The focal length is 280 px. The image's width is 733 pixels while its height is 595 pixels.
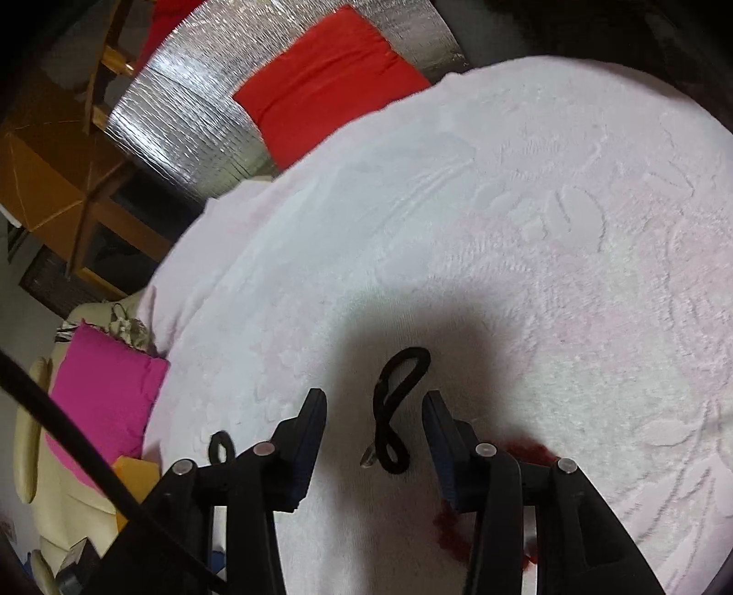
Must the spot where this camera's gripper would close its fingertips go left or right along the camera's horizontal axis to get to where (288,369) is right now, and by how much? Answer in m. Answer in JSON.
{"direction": "left", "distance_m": 0.065}

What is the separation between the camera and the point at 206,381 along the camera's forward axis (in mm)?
296

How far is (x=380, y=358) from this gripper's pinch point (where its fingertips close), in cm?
4.1

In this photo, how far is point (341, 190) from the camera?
0.998ft

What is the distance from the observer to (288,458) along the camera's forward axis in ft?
0.253

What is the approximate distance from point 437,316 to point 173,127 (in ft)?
3.158

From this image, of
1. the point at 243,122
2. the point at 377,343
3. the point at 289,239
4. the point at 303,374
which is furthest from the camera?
the point at 243,122

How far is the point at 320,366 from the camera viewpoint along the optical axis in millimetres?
193

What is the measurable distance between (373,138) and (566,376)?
38.2 cm

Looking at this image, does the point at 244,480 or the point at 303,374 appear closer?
the point at 244,480

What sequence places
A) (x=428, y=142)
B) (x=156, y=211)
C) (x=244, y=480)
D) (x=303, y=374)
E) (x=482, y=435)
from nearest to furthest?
1. (x=244, y=480)
2. (x=482, y=435)
3. (x=303, y=374)
4. (x=428, y=142)
5. (x=156, y=211)

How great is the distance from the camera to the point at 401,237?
0.204 meters

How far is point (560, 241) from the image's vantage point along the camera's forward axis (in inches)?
5.15

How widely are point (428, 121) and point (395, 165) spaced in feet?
0.327

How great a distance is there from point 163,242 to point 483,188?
0.921 metres

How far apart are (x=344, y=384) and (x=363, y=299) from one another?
60mm

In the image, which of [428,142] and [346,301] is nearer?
[346,301]

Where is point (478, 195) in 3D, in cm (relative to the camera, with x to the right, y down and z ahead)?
(7.9, -9.2, 18.0)

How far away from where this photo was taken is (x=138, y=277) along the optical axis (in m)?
0.755

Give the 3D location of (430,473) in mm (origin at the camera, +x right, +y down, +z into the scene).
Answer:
(29, 73, 119)

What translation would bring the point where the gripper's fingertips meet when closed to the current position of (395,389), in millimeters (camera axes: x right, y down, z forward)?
(12, 0, 19)

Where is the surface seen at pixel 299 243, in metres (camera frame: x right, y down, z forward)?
(-0.079, -0.087, 0.297)

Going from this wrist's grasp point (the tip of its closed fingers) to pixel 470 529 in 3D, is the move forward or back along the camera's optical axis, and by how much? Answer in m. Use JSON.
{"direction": "back", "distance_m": 0.036}

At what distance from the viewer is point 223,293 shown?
0.387m

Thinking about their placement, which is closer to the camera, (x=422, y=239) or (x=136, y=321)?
(x=422, y=239)

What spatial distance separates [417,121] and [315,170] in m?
0.179

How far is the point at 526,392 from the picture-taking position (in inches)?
4.39
